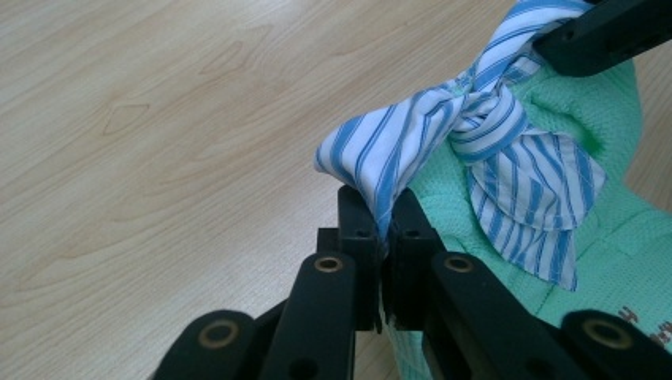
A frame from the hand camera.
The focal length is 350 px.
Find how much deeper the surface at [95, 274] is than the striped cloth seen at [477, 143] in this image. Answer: by 8.0 centimeters
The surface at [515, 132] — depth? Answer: The surface at [515, 132] sits about 9.5 centimeters away.
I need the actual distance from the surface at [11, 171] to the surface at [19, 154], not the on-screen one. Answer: Just about 1.1 centimeters.
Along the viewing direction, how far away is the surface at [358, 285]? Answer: Its depth is about 7.9 centimeters.
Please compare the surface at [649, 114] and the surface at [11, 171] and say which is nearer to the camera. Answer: Going with the surface at [11, 171].
